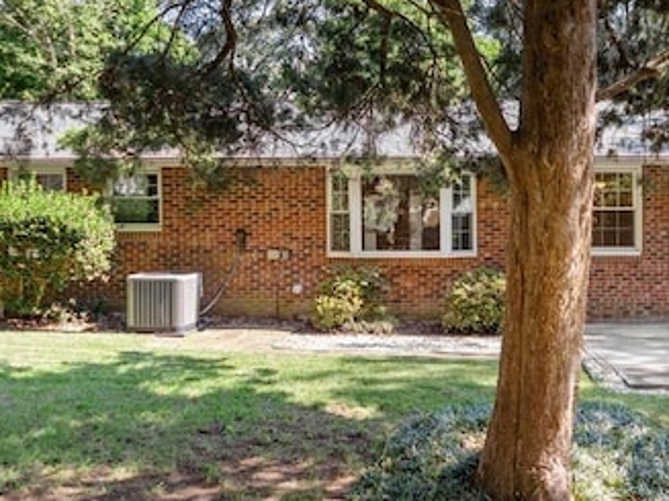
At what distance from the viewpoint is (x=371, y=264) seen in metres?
11.7

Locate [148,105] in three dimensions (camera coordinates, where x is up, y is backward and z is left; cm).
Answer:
(109, -508, 138)

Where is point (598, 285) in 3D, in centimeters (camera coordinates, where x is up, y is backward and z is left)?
(-57, -1145, -444)

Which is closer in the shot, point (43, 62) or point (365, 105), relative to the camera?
point (365, 105)

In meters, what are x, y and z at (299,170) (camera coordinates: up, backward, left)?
(1.38, -11.69, 0.58)

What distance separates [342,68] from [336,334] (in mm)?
5944

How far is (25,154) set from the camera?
5464 mm

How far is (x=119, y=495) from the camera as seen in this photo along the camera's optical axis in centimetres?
443

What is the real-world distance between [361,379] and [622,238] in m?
6.31

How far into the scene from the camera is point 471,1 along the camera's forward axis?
5.72 meters

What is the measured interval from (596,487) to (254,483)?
210 centimetres

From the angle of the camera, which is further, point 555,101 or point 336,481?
point 336,481

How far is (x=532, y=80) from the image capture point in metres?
3.43

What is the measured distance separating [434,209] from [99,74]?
749 centimetres

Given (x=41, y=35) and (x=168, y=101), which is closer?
(x=168, y=101)

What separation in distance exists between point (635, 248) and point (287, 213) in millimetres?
5907

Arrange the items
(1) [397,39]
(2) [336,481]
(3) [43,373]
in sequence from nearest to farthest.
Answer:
(2) [336,481] < (1) [397,39] < (3) [43,373]

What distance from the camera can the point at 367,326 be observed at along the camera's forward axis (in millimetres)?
11027

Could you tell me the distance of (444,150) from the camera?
20.7 feet

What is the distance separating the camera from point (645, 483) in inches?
160

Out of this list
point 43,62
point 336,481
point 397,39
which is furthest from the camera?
point 43,62

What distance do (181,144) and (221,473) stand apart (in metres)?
2.44

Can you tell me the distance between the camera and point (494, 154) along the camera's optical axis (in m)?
6.25
